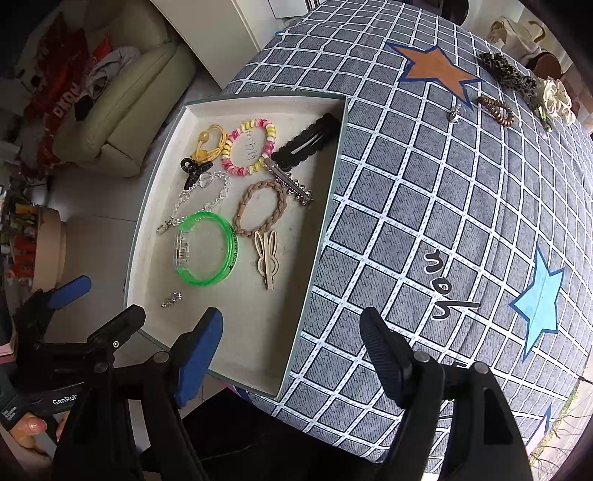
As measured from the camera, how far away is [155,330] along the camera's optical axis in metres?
0.228

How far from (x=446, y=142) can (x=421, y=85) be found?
9.4cm

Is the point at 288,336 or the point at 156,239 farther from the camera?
the point at 156,239

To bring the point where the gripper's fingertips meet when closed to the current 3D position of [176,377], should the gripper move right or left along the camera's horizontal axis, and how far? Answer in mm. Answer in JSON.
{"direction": "left", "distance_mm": 41}

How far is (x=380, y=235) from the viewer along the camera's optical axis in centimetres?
19.9

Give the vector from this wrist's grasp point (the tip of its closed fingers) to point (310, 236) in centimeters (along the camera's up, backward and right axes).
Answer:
(5.1, -8.1, 1.7)

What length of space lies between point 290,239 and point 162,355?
0.159m

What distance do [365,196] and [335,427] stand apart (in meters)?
0.240

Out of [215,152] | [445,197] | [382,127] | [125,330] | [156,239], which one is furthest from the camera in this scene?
[156,239]

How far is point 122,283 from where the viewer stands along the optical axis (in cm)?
100.4

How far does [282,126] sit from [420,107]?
17.0 cm

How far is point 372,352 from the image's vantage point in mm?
91

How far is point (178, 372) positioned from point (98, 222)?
63.89 inches

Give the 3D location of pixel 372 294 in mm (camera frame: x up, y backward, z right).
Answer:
(-38, -195, 74)

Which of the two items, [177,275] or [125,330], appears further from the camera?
[177,275]

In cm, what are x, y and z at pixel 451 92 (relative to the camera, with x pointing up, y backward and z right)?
(21.2, -18.7, 21.3)

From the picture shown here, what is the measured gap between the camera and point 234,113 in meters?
0.245

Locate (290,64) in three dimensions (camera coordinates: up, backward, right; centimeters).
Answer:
(27.0, -24.5, 0.1)

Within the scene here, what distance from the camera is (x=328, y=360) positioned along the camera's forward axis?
0.197 m

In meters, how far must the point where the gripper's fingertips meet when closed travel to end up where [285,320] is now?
0.083

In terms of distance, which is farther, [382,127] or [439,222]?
[382,127]

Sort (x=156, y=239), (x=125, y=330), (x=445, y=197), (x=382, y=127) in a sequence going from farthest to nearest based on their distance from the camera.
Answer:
(x=156, y=239), (x=382, y=127), (x=445, y=197), (x=125, y=330)

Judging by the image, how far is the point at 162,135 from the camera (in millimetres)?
1019

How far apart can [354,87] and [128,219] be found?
1.269 m

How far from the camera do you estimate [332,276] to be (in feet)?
0.672

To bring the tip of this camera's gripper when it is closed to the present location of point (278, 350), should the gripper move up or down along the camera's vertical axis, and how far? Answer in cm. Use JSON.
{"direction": "down", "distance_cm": 5.9}

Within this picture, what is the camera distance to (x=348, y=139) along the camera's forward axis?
0.214m
